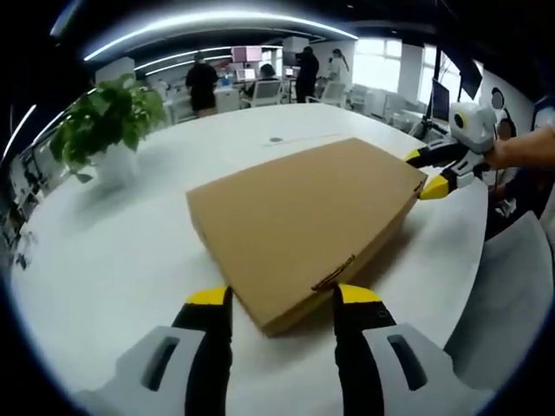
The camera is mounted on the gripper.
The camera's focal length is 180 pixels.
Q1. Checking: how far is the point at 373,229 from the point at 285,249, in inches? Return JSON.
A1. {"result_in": 2.8}

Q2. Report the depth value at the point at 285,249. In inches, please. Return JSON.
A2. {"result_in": 4.7}

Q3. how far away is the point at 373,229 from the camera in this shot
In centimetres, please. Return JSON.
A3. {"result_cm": 13.4}

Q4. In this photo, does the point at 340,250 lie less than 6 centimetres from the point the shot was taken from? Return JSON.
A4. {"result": false}

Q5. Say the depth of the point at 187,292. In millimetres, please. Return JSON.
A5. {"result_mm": 179}

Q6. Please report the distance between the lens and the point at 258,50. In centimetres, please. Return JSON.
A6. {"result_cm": 246.2}

